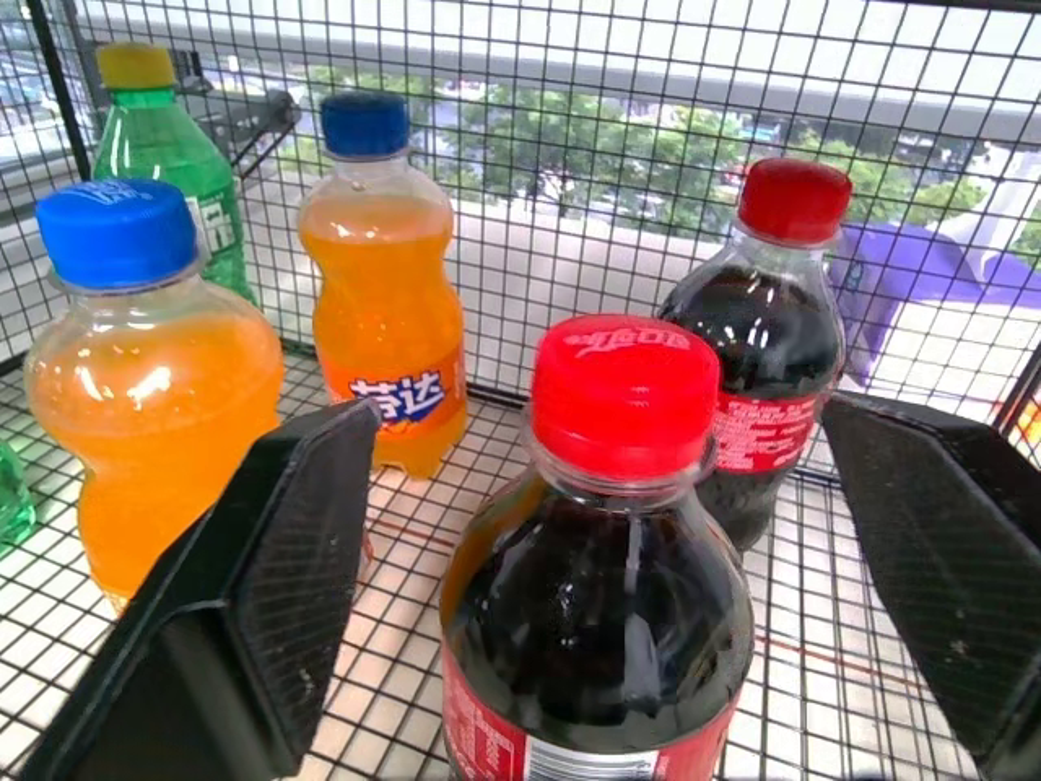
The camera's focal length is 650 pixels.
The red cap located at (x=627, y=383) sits 9 cm from the camera.
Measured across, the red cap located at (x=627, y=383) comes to 3 cm.
